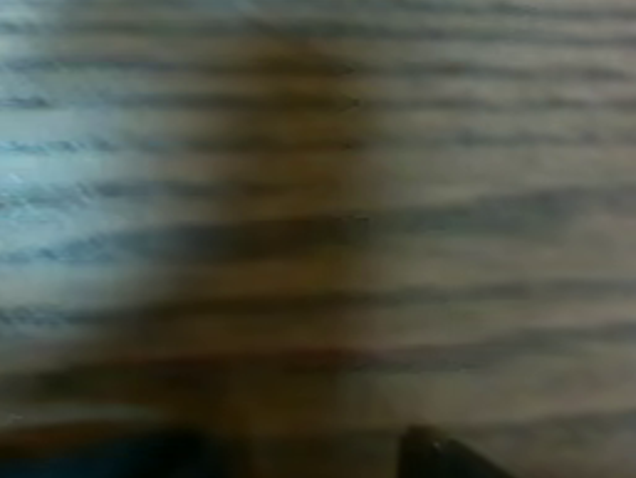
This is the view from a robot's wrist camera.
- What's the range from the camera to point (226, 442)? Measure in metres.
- Point (226, 442) sits about 0.099 m away.
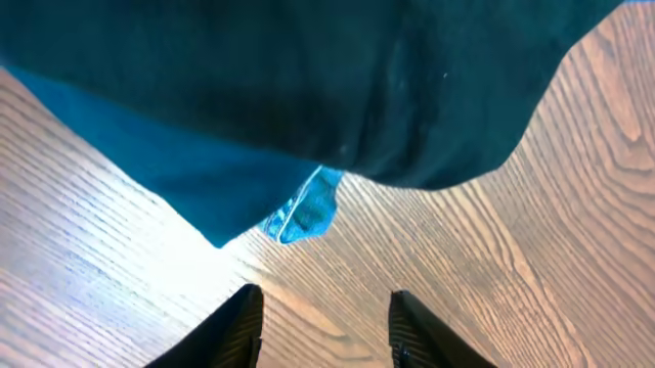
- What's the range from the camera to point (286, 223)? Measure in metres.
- Point (286, 223) sits about 0.185 m away.
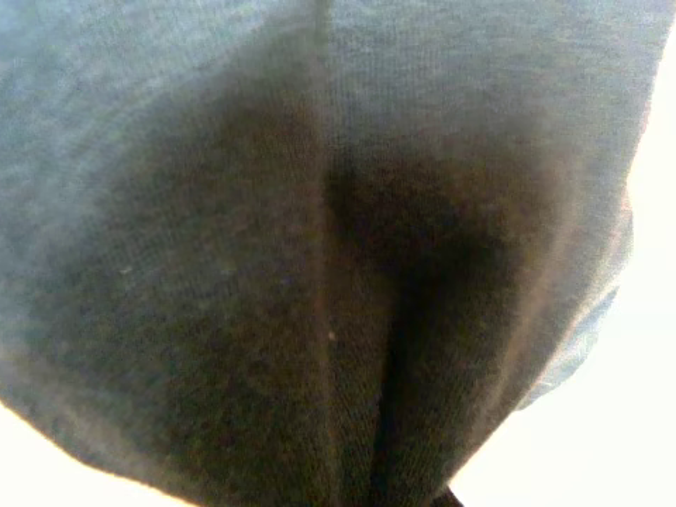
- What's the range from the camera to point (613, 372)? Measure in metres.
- Point (613, 372) sits about 0.319 m away.
